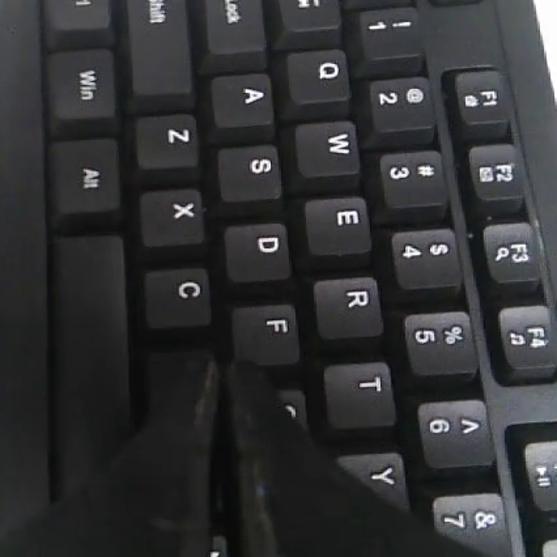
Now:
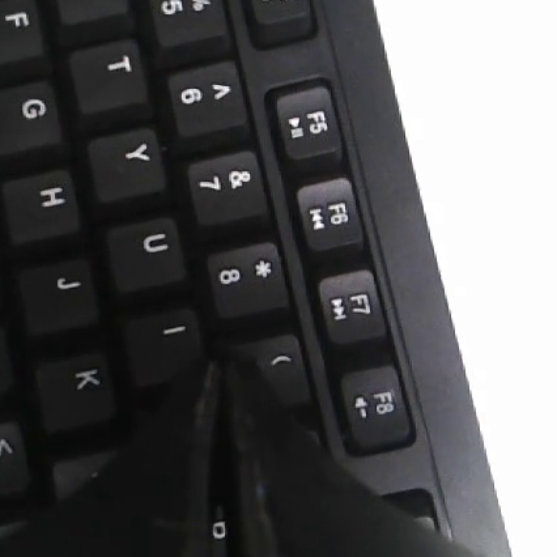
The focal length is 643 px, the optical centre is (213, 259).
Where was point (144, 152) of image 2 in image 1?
[387, 476]
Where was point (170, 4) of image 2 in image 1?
[423, 333]
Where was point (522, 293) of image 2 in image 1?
out of view
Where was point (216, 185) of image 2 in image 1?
[457, 523]
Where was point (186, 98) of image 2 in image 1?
[432, 428]
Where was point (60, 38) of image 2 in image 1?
[314, 348]
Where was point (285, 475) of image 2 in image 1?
on the gripper
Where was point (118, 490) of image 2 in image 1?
on the gripper
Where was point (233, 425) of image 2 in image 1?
on the gripper
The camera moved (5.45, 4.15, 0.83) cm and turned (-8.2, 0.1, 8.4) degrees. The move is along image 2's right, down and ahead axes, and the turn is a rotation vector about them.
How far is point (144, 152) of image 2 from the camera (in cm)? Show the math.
In image 1: (387, 476)
Lens distortion: small
Without the rotation = (387, 476) rotated by (8.2, -0.1, -8.4) degrees = (402, 352)
Disparity in x = 402 − 144 = 258 px
Pixels from centre = 402 − 213 = 189 px
Depth = (focal length × move right − pixels from centre × move ahead) / disparity = (643 × 5.45 − 189 × 0.83) / 258 = (3504.35 − 156.87) / 258 = 3347.48 / 258 = 13.0 cm
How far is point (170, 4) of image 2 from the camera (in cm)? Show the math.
In image 1: (423, 333)
Lens distortion: small
Without the rotation = (423, 333) rotated by (8.2, -0.1, -8.4) degrees = (423, 210)
Disparity in x = 423 − 170 = 253 px
Pixels from centre = 423 − 213 = 210 px
Depth = (focal length × move right − pixels from centre × move ahead) / disparity = (643 × 5.45 − 210 × 0.83) / 253 = (3504.35 − 174.3) / 253 = 3330.05 / 253 = 13.2 cm
